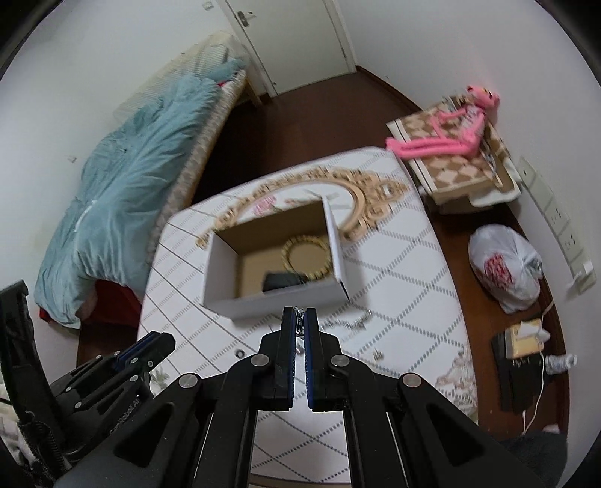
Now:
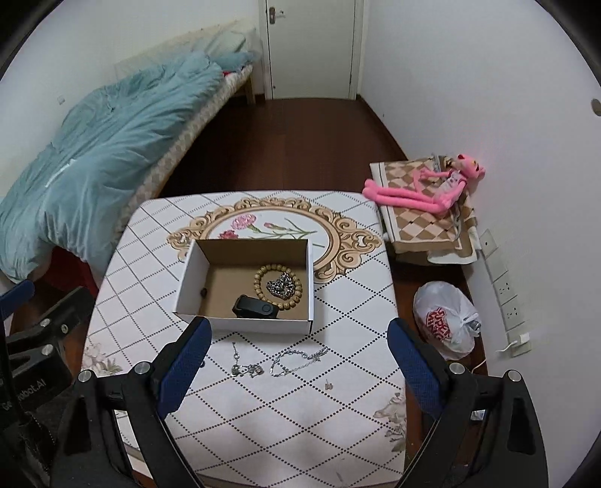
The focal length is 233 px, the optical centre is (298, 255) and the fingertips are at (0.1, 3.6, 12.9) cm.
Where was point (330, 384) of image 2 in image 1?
[380, 353]
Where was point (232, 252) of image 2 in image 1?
[253, 234]
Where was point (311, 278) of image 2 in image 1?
[332, 235]
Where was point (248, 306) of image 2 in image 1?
[275, 282]
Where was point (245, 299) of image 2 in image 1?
[272, 277]
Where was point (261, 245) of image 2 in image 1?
[279, 219]
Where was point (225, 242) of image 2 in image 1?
[244, 226]
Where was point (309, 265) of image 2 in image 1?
[328, 222]
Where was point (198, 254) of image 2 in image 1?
[220, 245]
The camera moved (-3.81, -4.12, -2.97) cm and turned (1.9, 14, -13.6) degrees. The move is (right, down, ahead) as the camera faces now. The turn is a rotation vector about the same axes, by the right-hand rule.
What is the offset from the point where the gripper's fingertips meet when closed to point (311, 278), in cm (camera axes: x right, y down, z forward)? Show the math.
Same point in image 1: (332, 235)
Lens distortion: small
Without the rotation = (332, 235) rotated by (-1.9, -14, 13.6) degrees = (278, 245)
Shift in x = 278 − 311 = -33 px
Pixels from centre = 278 − 298 = -20 px
Depth = (focal length × move right − pixels from centre × move ahead) ÷ shift = (233 × (-3.81) − (-20) × (-2.97)) ÷ (-33) = (-887.73 − 59.4) ÷ (-33) = -947.13 ÷ (-33) = 28.7 cm
Right of the camera = (x − centre x) × depth ÷ focal length = (311 − 298) × 28.7 ÷ 233 = 1.6 cm
Down from the camera = (y − centre y) × depth ÷ focal length = (278 − 255) × 28.7 ÷ 233 = 2.8 cm
Offset = (right, down, depth) − fingertips = (1.6, 2.8, 28.7) − (0.1, 3.6, 12.9) = (1.5, -0.8, 15.8) cm
Between the fingers? no
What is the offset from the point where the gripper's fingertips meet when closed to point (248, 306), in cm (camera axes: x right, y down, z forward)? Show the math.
Same point in image 1: (275, 282)
Lens distortion: small
Without the rotation = (275, 282) rotated by (-1.9, -14, 13.6) degrees = (208, 278)
Shift in x = 208 − 248 = -40 px
Pixels from centre = 208 − 298 = -90 px
Depth = (focal length × move right − pixels from centre × move ahead) ÷ shift = (233 × (-3.81) − (-90) × (-2.97)) ÷ (-40) = (-887.73 − 267.3) ÷ (-40) = -1155.03 ÷ (-40) = 28.9 cm
Right of the camera ≈ -6.5 cm
Down from the camera ≈ 6.6 cm
Offset = (right, down, depth) − fingertips = (-6.5, 6.6, 28.9) − (0.1, 3.6, 12.9) = (-6.6, 3.0, 16.0) cm
Between the fingers? no
